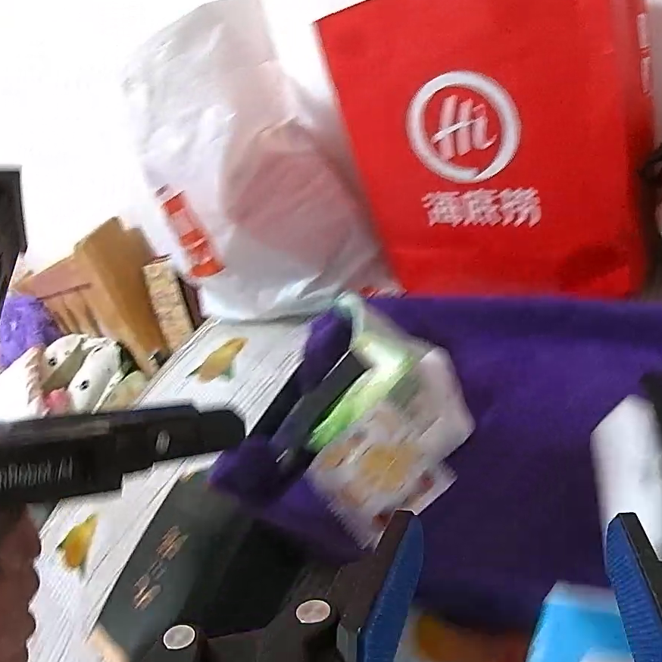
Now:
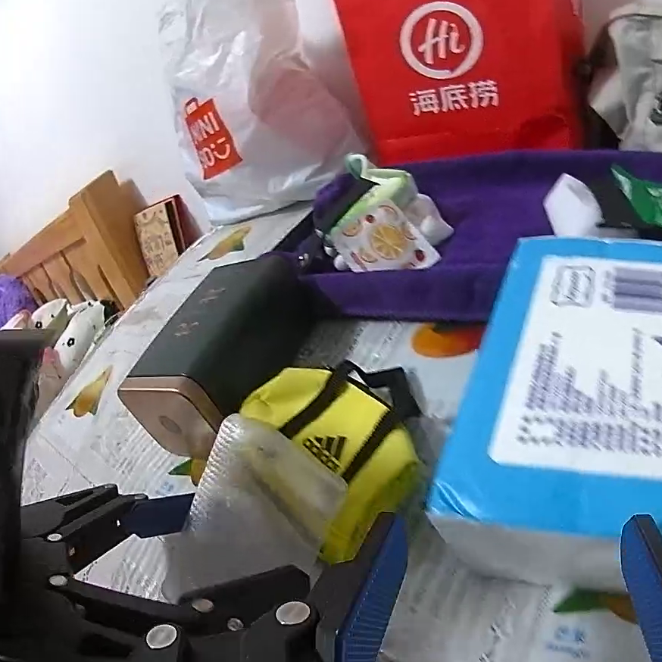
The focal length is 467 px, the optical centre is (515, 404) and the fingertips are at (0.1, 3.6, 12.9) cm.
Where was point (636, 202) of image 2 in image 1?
out of view
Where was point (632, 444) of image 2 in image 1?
out of view
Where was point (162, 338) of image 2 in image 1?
[123, 593]
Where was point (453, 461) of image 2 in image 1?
out of view
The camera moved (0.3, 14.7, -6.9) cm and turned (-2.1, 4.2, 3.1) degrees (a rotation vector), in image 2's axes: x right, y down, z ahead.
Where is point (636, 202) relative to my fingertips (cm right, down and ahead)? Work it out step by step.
Same point in image 1: out of view, so can't triangulate
Depth ≈ 26.7 cm
Right of the camera ≈ 7.6 cm
Down from the camera ≈ -12.6 cm
From the fingertips = (right, down, depth) - fingertips = (7.6, -12.6, 26.7) - (0.1, 3.6, 12.9) = (7.5, -16.2, 13.8) cm
Between the fingers? no
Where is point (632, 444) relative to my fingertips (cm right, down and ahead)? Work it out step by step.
Same point in image 1: out of view, so can't triangulate
Depth ≈ 14.2 cm
Right of the camera ≈ 3.7 cm
Down from the camera ≈ 1.3 cm
From the fingertips = (right, down, depth) - fingertips = (3.7, 1.3, 14.2) - (0.1, 3.6, 12.9) = (3.6, -2.3, 1.3) cm
Between the fingers? no
